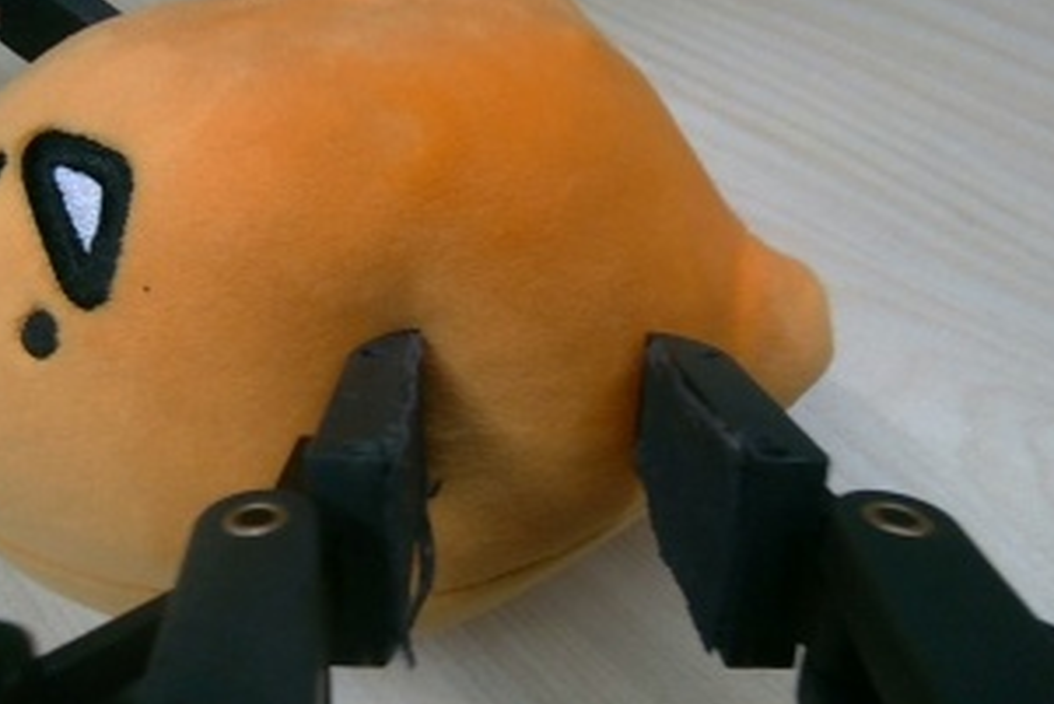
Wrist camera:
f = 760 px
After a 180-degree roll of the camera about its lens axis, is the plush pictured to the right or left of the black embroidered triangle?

left

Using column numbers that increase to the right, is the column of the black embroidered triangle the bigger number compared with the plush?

no

